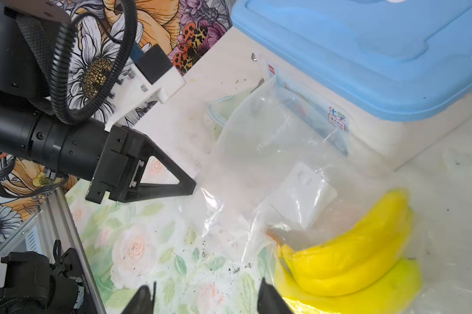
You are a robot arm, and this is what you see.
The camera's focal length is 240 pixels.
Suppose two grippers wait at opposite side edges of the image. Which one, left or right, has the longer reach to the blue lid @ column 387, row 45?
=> left
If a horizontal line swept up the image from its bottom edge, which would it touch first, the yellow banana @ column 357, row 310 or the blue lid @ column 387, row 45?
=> the yellow banana
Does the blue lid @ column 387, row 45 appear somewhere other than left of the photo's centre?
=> yes
